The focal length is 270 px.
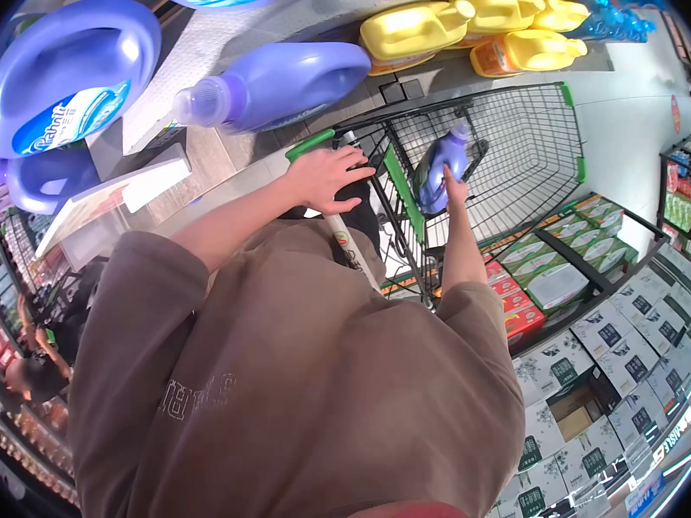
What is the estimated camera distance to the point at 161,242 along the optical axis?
21.3cm

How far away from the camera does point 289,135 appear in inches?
18.35

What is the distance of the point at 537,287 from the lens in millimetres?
994

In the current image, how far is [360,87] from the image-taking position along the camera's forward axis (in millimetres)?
420

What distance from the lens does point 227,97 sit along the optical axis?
0.675 feet

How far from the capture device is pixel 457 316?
33.1 centimetres

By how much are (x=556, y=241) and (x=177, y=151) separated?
170.4 cm

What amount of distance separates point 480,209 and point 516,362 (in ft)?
1.909

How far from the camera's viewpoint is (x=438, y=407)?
196 mm

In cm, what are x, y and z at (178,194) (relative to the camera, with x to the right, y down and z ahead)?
(-37.4, -14.4, 49.9)

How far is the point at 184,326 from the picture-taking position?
205 millimetres

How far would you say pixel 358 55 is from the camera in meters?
0.249

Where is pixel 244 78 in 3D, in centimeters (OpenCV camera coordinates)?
(-10.5, -18.7, 21.5)

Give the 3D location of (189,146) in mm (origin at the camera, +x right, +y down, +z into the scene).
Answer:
(-329, -238, 457)

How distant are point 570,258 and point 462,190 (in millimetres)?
974

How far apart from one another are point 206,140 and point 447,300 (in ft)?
1.769
